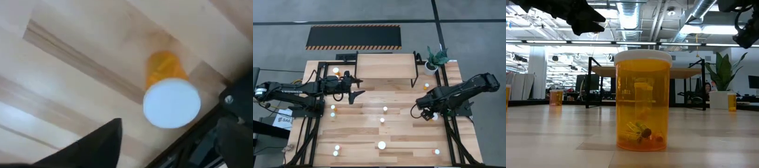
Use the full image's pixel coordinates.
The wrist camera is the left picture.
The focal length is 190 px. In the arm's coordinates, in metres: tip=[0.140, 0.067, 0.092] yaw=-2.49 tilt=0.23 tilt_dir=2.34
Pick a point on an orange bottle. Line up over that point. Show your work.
Orange bottle: pixel (168, 88)
Spot straight below the gripper: (165, 87)
Error right in the image: about 0.002 m
Error up in the image: about -0.001 m
Image right, in the arm's axes = (cos(yaw), sin(yaw)) = (cos(-2.49), sin(-2.49)) = (-0.795, -0.606)
Image up, in the arm's axes = (-sin(yaw), cos(yaw)) = (0.606, -0.795)
Move = error right * image right + error up * image up = 0.002 * (-0.795, -0.606) + (-0.001) * (0.606, -0.795) = (-0.002, 0.000) m
Goal = tip + move = (0.140, 0.067) + (-0.002, 0.000) = (0.138, 0.067) m
Distance to move = sqrt((-0.002)^2 + 0.000^2) = 0.002 m
Lined up before the move (within 0.02 m)? 0.002 < 0.02, so yes
